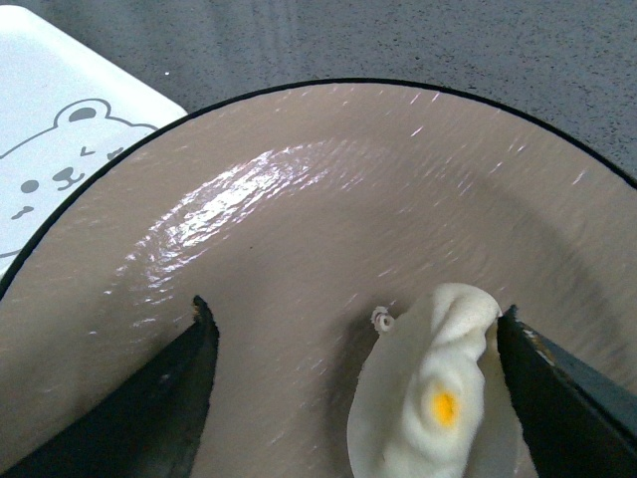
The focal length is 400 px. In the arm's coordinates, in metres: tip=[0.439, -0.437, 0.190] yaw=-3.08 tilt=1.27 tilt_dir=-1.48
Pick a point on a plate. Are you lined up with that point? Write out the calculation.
Plate: at (311, 204)
Going straight down, the gripper lands at: (355, 375)
Error right in the picture ≈ -0.015 m
Error up in the picture ≈ 0.072 m
Picture right, in the arm's axes = (cos(yaw), sin(yaw)) = (cos(-3.08), sin(-3.08)) = (-0.998, -0.062)
Picture up, in the arm's axes = (-sin(yaw), cos(yaw)) = (0.062, -0.998)
Move = error right × picture right + error up × picture up = -0.015 × (-0.998, -0.062) + 0.072 × (0.062, -0.998) = (0.019, -0.071) m
New position = tip + move = (0.439, -0.437) + (0.019, -0.071) = (0.458, -0.508) m
Distance to move = √(0.019² + (-0.071)²) = 0.073 m
Lined up (within 0.02 m)? 0.073 ≥ 0.02, so no
